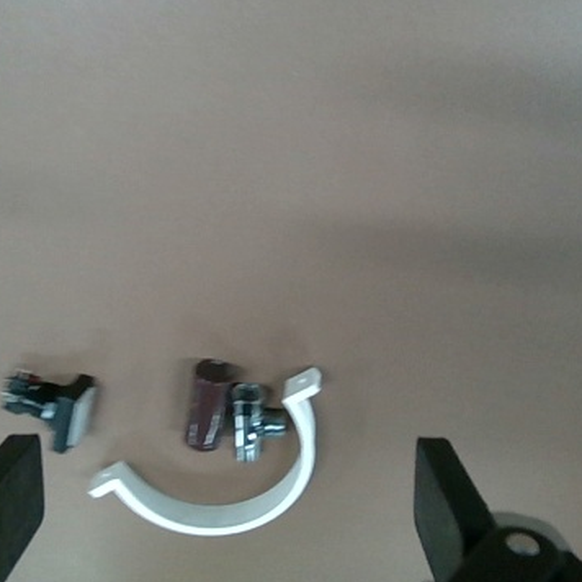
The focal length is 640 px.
How far left/right, up/down and in/out from the fingertips is the white curved clip? 0.067 metres left, 0.185 metres down, 0.315 metres forward.
